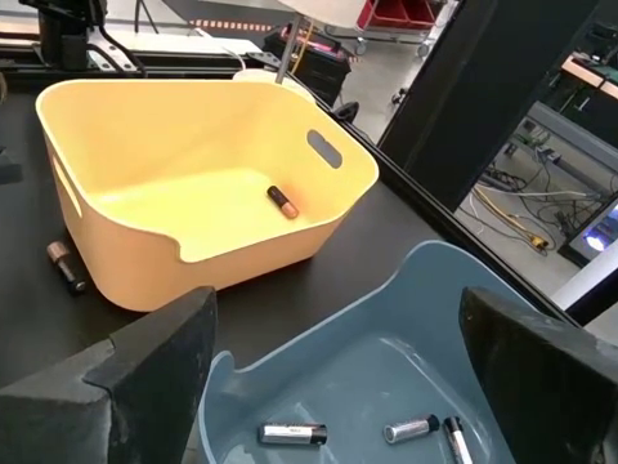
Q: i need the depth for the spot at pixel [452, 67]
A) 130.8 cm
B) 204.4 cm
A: A
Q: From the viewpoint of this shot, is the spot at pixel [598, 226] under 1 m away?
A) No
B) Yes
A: A
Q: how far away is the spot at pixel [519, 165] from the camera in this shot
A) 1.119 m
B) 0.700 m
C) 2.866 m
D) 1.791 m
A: C
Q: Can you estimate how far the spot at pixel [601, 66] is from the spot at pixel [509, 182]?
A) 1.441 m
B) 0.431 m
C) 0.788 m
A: C
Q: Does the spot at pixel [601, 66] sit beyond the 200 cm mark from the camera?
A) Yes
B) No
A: A
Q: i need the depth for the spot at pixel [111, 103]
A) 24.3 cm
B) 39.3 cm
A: B
